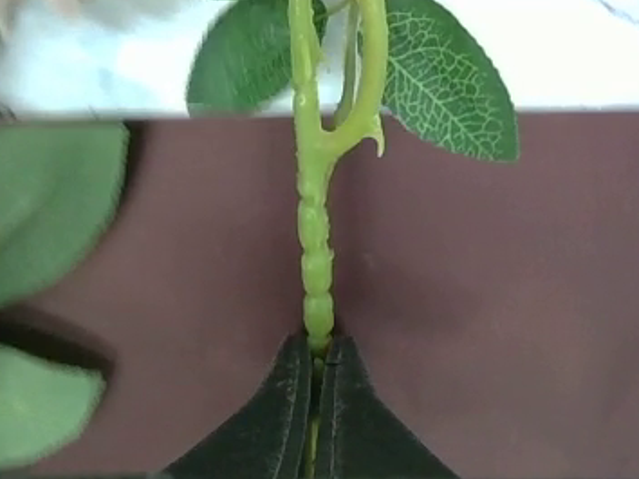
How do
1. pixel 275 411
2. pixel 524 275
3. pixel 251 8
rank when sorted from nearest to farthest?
pixel 275 411, pixel 251 8, pixel 524 275

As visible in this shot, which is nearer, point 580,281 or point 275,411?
point 275,411

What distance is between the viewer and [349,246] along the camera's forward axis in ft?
0.48

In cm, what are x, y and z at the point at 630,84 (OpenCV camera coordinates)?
(6.1, -3.0, 13.6)

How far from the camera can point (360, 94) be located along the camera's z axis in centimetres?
12.8

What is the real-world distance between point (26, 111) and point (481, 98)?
8.7 cm

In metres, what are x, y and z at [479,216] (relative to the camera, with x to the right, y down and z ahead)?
(0.033, -0.005, 0.144)

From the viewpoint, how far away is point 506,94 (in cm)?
13.6

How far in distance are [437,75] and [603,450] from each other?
0.10 m

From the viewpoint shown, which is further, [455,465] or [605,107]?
[455,465]

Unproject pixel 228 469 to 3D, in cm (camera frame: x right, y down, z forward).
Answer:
(-1.0, 2.6, 8.1)

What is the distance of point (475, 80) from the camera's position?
13.4 centimetres

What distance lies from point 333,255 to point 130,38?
5.7 cm

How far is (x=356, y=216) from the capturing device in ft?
0.47

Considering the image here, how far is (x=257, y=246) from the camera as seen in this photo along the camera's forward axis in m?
0.15

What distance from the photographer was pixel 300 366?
0.12 m

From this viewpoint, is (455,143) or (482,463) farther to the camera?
(482,463)

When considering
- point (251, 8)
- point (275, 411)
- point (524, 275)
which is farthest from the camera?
point (524, 275)

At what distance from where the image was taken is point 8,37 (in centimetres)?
13.1

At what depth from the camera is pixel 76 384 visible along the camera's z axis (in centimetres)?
14.7

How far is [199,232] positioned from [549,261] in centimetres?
7.3

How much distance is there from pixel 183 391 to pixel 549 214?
8.8cm

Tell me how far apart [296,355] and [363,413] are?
3.3 centimetres
